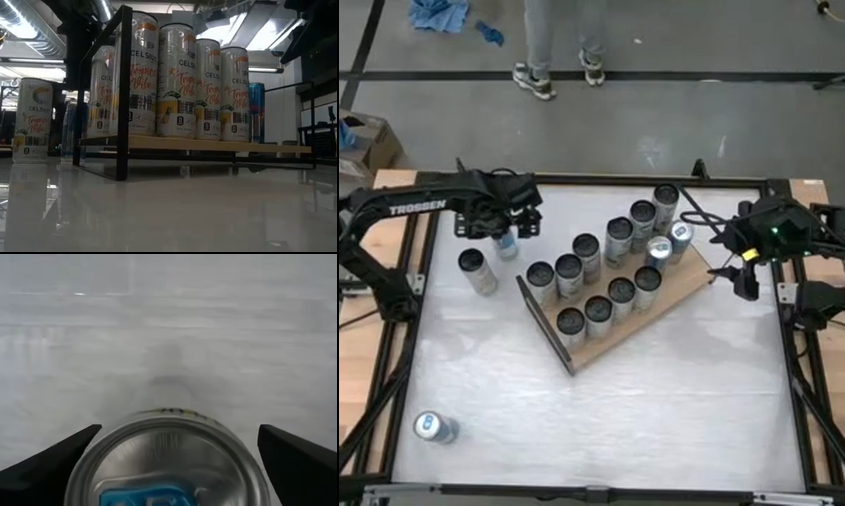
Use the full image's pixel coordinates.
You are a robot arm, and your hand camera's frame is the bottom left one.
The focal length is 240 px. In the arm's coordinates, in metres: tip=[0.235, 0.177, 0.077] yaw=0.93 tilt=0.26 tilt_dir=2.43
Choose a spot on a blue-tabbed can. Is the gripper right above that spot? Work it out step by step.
Blue-tabbed can: at (167, 479)
Going straight down, the gripper lands at: (178, 434)
Gap right in the image: about -0.007 m
Gap up in the image: about -0.002 m
Image right, in the arm's axes = (cos(yaw), sin(yaw)) = (cos(0.93), sin(0.93)) = (0.598, 0.802)
Image up, in the arm's axes = (-sin(yaw), cos(yaw)) = (-0.802, 0.598)
Move = gap right * image right + gap up * image up = -0.007 * (0.598, 0.802) + (-0.002) * (-0.802, 0.598) = (-0.003, -0.007) m
Goal = tip + move = (0.235, 0.177) + (-0.003, -0.007) = (0.232, 0.170) m
Distance to move = sqrt((-0.003)^2 + (-0.007)^2) = 0.008 m
Lined up (within 0.02 m)? 0.008 < 0.02, so yes
